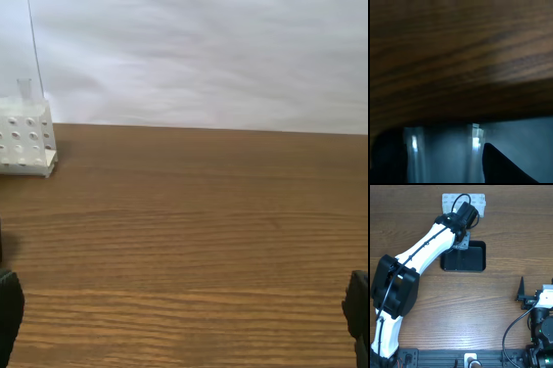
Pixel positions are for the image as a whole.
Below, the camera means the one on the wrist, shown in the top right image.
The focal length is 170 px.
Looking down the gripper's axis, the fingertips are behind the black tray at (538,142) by 4.7cm.
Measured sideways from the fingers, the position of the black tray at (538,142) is 8.4cm right.
